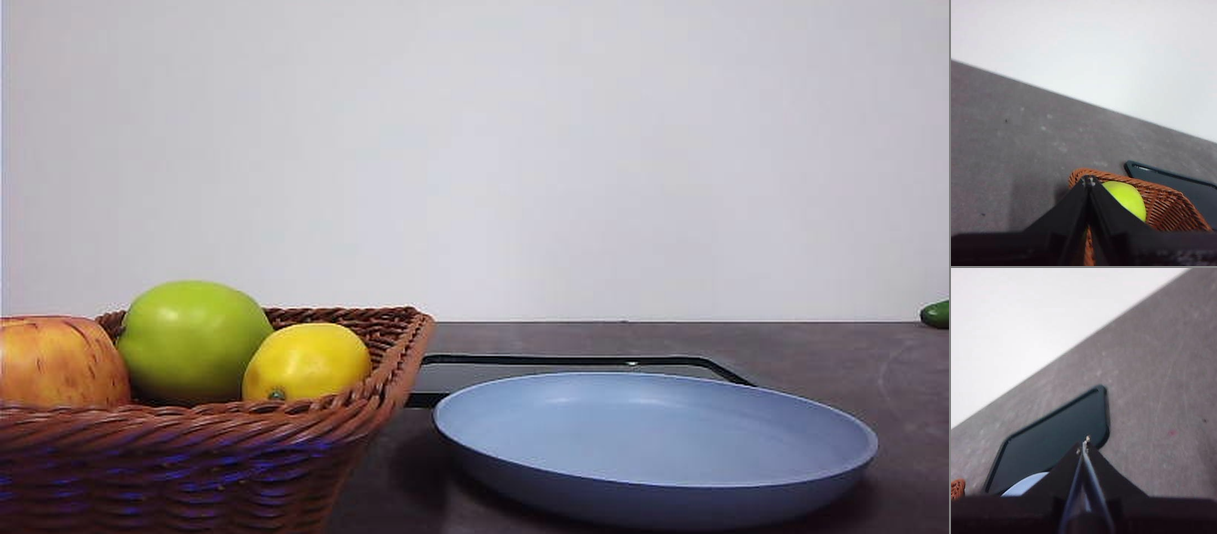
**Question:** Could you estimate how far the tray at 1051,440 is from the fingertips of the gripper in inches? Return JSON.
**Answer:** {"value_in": 12.6}

